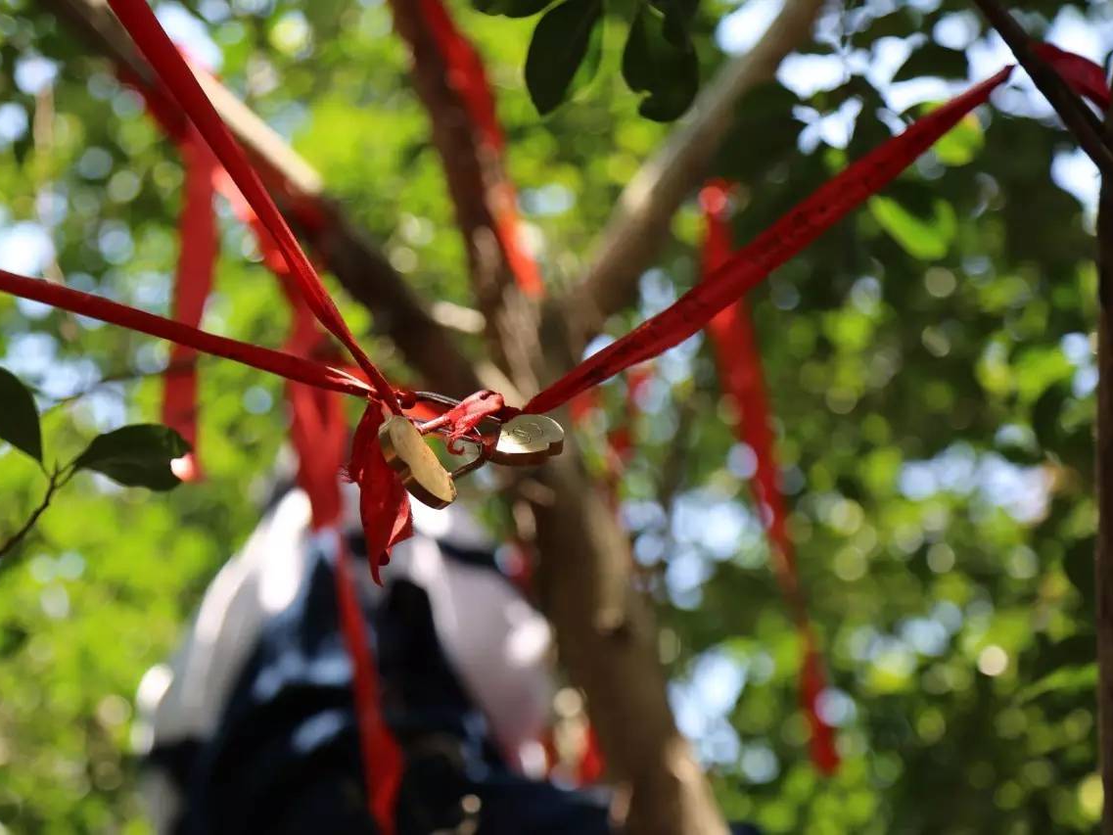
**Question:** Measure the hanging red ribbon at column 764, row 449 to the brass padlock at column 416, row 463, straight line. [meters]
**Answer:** 0.718

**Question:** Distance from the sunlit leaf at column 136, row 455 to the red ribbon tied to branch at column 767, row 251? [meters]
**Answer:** 0.317

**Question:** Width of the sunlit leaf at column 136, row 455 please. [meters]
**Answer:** 0.028

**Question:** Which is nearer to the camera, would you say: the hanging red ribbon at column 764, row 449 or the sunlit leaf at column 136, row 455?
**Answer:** sunlit leaf

